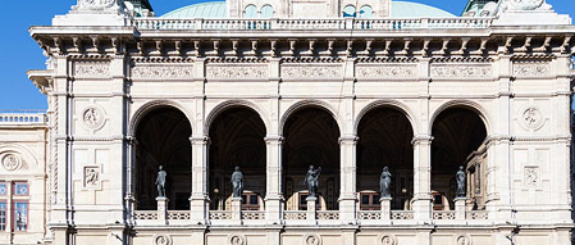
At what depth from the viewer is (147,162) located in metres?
52.7

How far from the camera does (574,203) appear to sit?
50.1 meters

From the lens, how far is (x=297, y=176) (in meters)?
54.6

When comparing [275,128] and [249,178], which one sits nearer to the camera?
[275,128]

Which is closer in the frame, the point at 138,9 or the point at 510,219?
the point at 510,219

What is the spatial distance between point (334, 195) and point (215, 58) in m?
12.1

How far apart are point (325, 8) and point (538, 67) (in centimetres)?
1138

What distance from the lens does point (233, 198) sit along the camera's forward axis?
46.2 metres

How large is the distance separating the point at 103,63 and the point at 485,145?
1885cm

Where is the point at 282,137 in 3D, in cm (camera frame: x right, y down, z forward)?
(-24, 73, 4636)

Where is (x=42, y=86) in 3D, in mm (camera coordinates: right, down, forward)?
(-13809, -2021, 55774)

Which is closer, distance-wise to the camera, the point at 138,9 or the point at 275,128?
the point at 275,128

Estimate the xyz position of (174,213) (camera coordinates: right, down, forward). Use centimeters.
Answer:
(-537, 433, 4679)

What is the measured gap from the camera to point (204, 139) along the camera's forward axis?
46.2 m

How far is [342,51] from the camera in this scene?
46585mm

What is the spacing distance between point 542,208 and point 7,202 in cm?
2769

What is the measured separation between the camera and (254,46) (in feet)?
152

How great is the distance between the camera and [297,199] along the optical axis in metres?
53.9

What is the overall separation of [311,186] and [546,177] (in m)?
10.9

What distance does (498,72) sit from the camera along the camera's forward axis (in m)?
46.0

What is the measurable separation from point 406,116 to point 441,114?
12.8 ft
